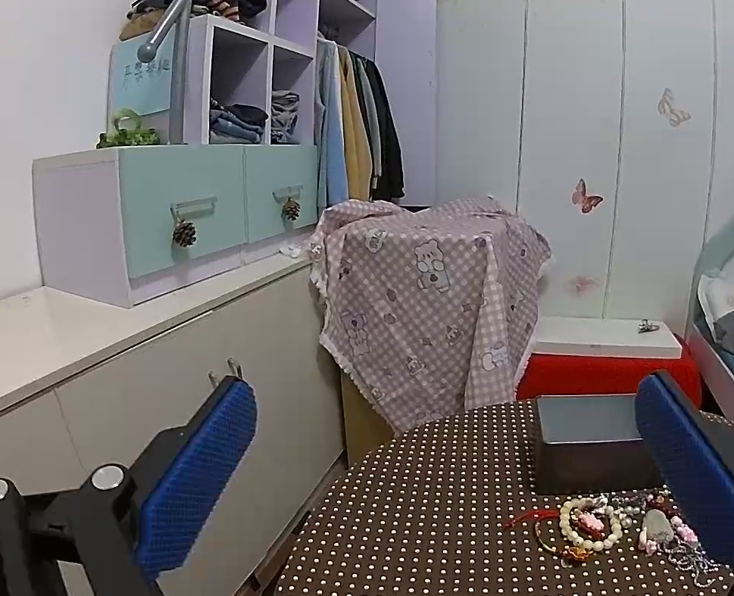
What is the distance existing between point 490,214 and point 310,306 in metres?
0.697

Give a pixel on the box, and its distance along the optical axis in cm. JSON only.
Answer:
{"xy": [586, 445], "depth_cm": 38.5}

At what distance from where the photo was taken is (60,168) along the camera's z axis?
80.4 centimetres

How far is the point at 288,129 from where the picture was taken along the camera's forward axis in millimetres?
1306

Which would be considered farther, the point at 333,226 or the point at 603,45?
the point at 603,45

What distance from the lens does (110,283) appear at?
81.2 cm

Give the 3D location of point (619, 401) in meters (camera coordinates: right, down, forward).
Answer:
(0.266, 0.119, 0.444)

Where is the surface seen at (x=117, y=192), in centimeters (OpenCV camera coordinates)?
(-45.6, -17.2, 74.3)

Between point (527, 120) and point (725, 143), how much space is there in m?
0.816

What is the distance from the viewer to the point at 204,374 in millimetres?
853

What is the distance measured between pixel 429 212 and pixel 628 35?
41.46 inches

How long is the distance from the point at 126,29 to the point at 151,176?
0.513 m

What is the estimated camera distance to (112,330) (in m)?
0.701

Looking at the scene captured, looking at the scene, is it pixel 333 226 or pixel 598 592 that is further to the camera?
pixel 333 226

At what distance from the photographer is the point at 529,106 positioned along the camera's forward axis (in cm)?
160.0

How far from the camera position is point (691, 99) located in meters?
1.346

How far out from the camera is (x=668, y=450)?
0.085 metres
